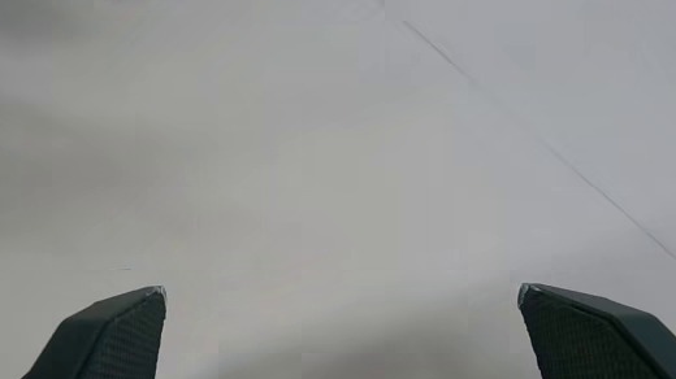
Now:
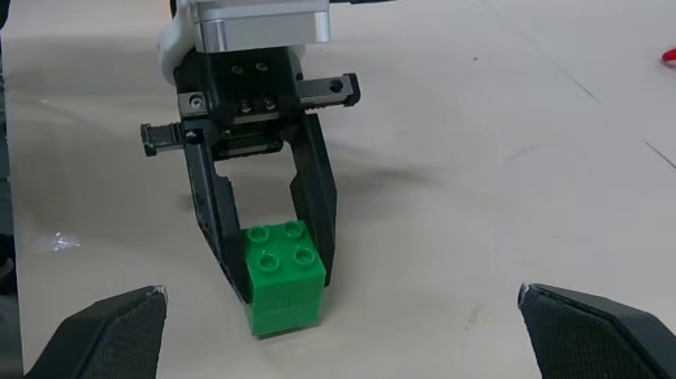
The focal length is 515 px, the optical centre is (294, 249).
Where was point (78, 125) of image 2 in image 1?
out of view
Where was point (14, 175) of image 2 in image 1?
out of view
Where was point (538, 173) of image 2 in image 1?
[232, 33]
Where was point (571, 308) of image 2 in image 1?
on the gripper
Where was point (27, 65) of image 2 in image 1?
out of view
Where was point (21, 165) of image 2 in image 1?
out of view
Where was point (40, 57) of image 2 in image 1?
out of view
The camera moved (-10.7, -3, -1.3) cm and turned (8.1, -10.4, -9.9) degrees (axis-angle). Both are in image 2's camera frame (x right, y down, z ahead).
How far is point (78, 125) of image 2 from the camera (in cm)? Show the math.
In image 1: out of view, so can't triangulate
Depth by eye ≈ 31.2 cm
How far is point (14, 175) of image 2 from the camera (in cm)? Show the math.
In image 1: out of view, so can't triangulate
Depth by eye ≈ 28.4 cm
